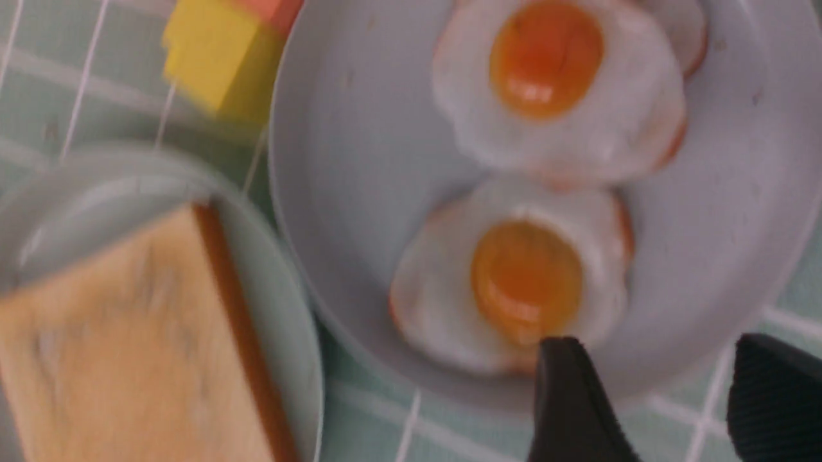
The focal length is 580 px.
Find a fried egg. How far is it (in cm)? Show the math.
Location: (512, 268)
Edge pixels: (400, 260), (626, 296)
Size in pixels = sqrt((626 - 400)^2 + (296 - 260)^2) = 229 px
Real size ≈ 8.4 cm
Depth = focal length * real size / size in pixels = 580 * 8.4 / 229 = 21.3 cm
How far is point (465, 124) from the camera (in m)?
0.22
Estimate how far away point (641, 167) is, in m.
0.21
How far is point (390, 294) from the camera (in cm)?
22.8
